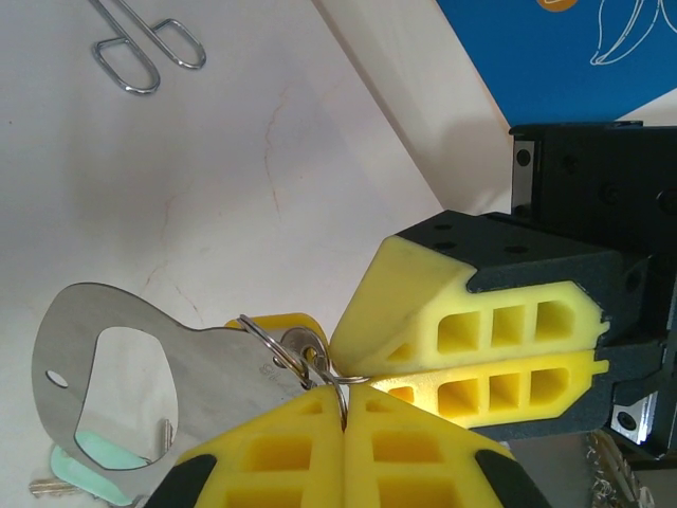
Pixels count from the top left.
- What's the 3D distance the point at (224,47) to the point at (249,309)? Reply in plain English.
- The vector from the point at (224,47) to the point at (249,309) has a length of 27 cm.
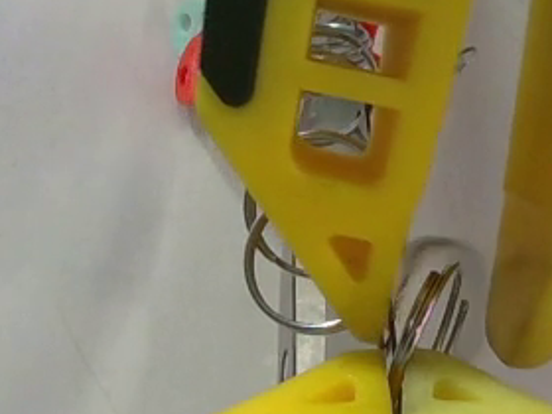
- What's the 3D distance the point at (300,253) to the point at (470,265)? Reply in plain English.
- The vector from the point at (300,253) to the point at (470,265) has a length of 22 cm.
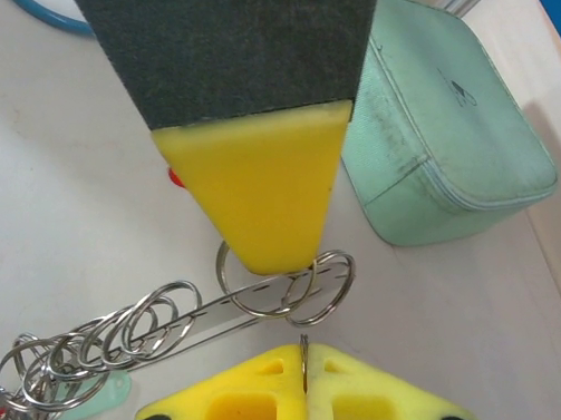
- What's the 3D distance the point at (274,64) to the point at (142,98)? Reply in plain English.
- The vector from the point at (274,64) to the point at (142,98) has a length of 2 cm.
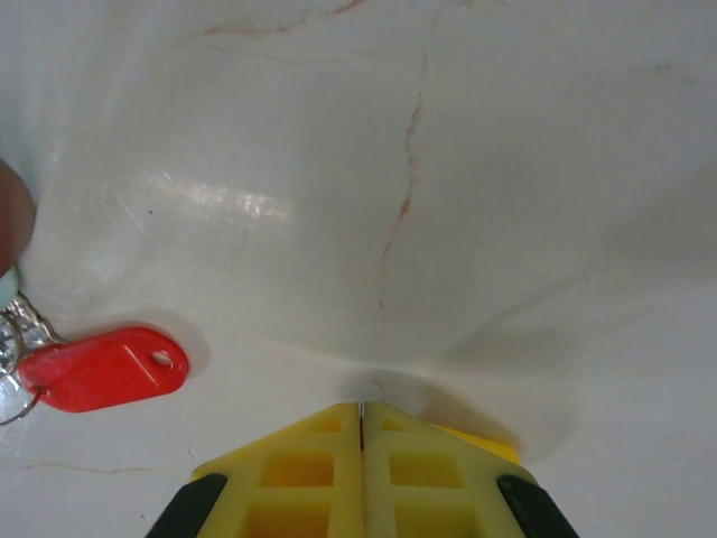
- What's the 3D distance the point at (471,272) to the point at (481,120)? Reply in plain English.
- The vector from the point at (471,272) to the point at (481,120) has a length of 3 cm.
